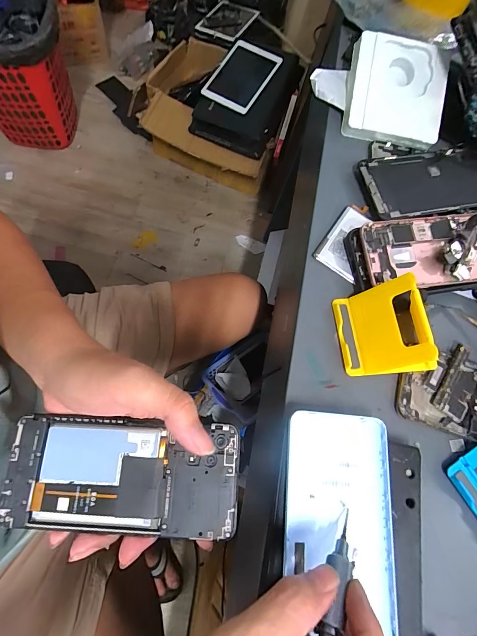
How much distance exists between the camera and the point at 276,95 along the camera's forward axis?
3.161 feet

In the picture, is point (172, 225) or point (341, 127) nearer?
point (341, 127)

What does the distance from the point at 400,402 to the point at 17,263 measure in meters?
0.364

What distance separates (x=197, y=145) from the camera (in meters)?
1.019

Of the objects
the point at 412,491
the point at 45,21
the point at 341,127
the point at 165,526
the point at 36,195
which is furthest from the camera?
the point at 36,195

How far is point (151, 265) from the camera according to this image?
1.069 metres

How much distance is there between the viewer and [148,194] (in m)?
1.138

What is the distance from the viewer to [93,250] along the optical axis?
1.023 metres

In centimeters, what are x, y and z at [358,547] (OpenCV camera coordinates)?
(8.4, 16.0, 22.1)

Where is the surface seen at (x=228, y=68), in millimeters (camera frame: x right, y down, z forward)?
(-30, -769, 974)

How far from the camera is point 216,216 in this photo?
3.745ft

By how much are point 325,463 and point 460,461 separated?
11.8 centimetres

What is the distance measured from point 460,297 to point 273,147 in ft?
2.693

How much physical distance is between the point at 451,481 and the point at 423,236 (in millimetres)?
210

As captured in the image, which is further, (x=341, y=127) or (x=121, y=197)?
(x=121, y=197)

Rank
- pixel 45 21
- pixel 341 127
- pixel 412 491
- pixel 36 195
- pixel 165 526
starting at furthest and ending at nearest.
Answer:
pixel 36 195
pixel 45 21
pixel 341 127
pixel 412 491
pixel 165 526

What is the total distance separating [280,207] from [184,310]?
27.88 inches

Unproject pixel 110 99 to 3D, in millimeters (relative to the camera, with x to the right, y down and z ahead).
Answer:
(-506, -863, 1247)

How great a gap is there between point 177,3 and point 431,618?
174.9 cm

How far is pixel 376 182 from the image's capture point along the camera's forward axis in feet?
1.039

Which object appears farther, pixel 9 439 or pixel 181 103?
pixel 181 103

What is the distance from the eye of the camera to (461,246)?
0.939 feet

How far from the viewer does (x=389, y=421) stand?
0.270 meters
